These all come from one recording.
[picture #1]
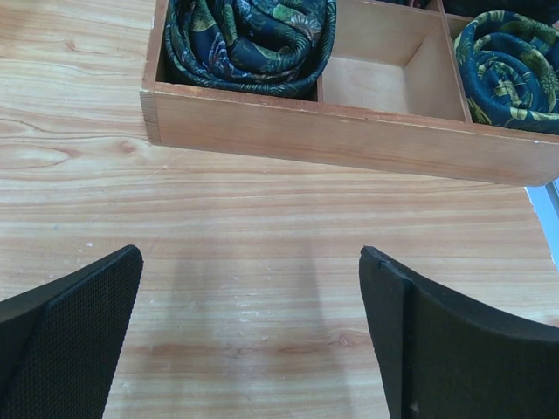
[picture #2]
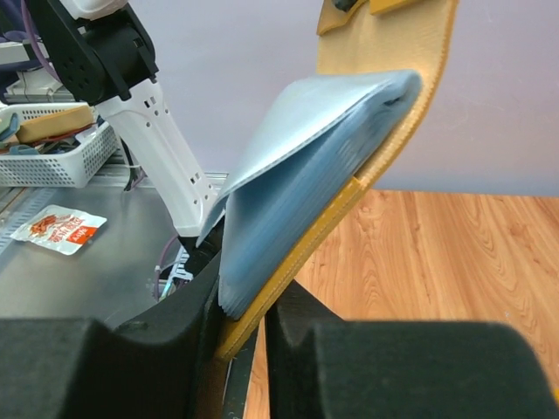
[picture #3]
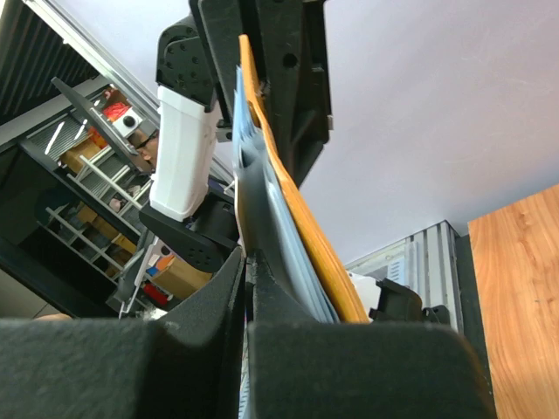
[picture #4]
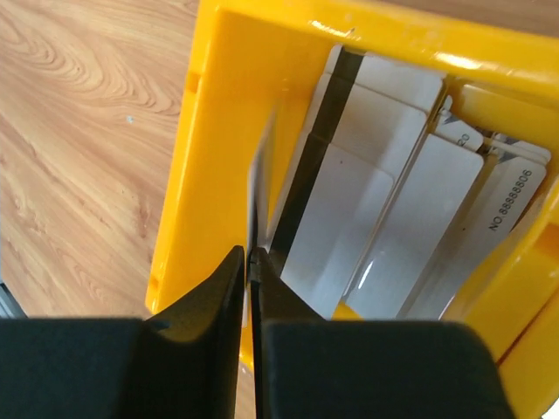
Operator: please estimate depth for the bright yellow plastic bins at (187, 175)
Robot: The depth is 13.9 cm.
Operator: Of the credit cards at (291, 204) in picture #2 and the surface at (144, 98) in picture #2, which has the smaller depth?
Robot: The nearer one is the credit cards at (291, 204) in picture #2.
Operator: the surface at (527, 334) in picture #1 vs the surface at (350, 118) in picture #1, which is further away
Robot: The surface at (350, 118) in picture #1 is more distant.
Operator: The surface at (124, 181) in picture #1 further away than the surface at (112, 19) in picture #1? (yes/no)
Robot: No
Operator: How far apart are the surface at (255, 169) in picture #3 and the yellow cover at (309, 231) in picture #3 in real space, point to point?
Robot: Roughly 3.2 cm in a straight line.
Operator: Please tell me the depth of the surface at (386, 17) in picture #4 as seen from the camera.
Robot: Its depth is about 8.7 cm.
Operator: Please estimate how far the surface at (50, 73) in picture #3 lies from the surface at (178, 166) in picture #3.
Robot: That's roughly 448.4 cm.
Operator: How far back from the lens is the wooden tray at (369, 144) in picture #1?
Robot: 21.9 cm from the camera.
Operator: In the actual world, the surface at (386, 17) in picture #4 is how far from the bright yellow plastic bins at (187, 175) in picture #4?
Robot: About 8.5 cm.
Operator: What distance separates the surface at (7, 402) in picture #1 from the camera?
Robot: It's roughly 7.1 cm from the lens.
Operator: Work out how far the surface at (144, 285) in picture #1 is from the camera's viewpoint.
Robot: 18.4 cm, roughly.
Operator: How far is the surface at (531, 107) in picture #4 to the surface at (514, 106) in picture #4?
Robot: Somewhere around 0.5 cm.
